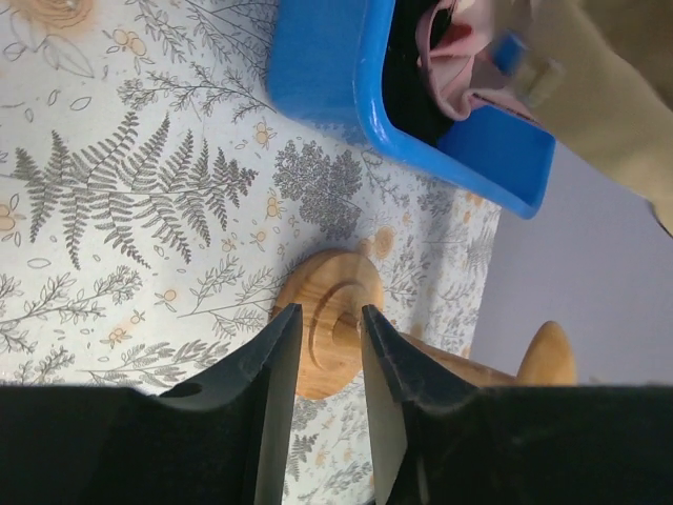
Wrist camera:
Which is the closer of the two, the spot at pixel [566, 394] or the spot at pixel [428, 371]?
The spot at pixel [566, 394].

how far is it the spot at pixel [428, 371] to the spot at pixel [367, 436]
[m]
Roughly 0.509 m.

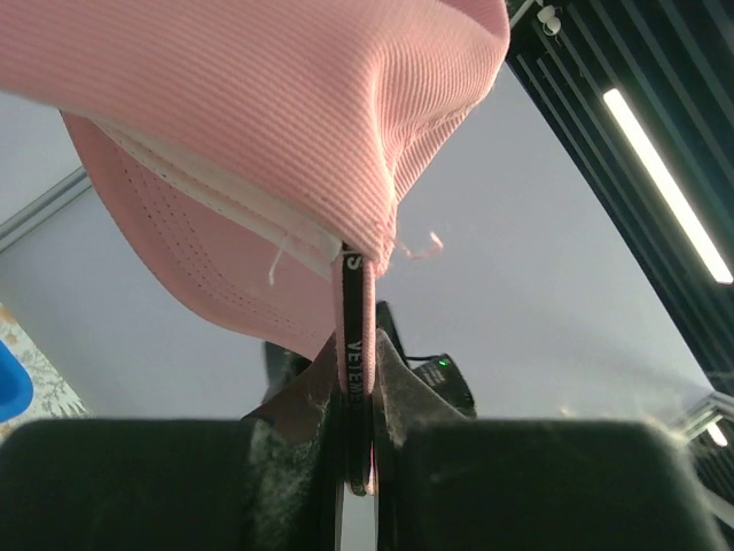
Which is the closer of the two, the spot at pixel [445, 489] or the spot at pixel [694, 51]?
The spot at pixel [445, 489].

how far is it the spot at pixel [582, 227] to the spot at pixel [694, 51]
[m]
Roughly 1.559 m.

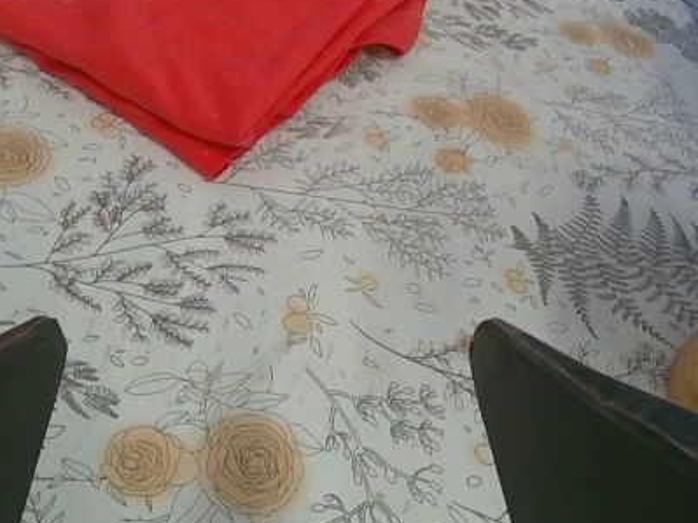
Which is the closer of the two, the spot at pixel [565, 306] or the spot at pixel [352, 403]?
The spot at pixel [352, 403].

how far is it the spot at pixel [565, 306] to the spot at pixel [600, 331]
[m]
Roughly 0.020 m.

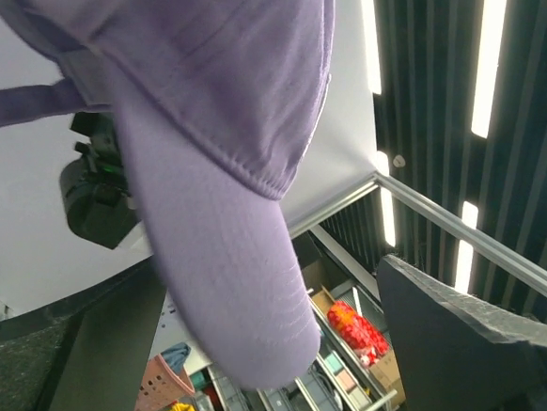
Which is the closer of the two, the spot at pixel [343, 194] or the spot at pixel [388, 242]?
The spot at pixel [343, 194].

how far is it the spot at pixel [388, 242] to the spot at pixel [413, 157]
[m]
Roughly 1.175 m.

